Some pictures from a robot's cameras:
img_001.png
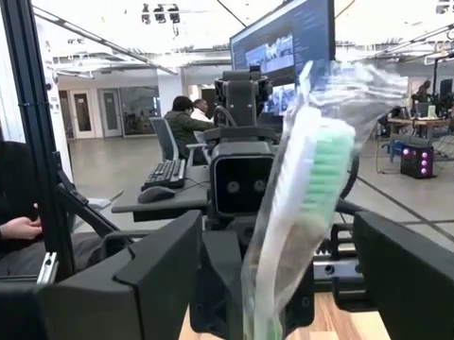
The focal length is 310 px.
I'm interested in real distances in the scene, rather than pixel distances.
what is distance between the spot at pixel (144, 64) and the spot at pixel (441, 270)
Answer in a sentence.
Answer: I get 17.9 ft.
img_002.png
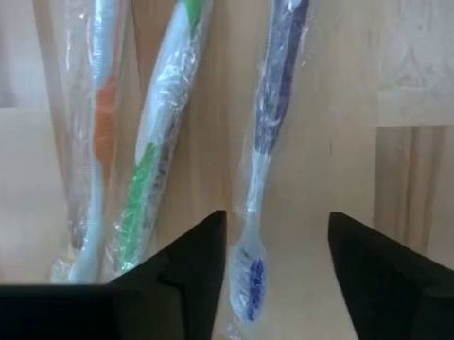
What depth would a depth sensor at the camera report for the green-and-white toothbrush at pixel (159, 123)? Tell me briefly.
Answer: Close to 0.4 ft.
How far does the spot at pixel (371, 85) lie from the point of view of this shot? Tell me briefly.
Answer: Looks like 0.3 ft.
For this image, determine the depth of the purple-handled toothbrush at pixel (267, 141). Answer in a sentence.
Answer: That's 0.4 ft.
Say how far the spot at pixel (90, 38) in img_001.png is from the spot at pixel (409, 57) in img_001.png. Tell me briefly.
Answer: Somewhere around 16.6 ft.
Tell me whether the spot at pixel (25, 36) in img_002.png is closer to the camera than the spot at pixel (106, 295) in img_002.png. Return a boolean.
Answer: False
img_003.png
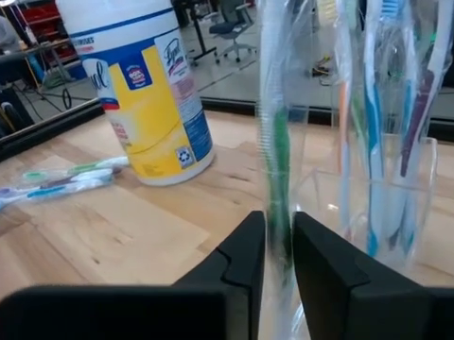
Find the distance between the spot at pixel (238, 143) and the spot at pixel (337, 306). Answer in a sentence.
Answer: It comes to 1.2 ft.
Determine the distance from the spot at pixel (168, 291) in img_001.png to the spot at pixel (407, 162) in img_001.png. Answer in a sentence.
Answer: It's about 17.3 ft.
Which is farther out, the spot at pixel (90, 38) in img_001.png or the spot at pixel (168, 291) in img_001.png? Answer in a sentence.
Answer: The spot at pixel (90, 38) in img_001.png is the farther one.
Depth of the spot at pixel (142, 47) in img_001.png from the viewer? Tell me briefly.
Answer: Around 16.3 ft.
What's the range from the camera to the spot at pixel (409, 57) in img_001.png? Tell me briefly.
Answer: 15.7 ft from the camera.
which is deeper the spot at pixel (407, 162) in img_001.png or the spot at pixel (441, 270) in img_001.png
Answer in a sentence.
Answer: The spot at pixel (407, 162) in img_001.png is more distant.
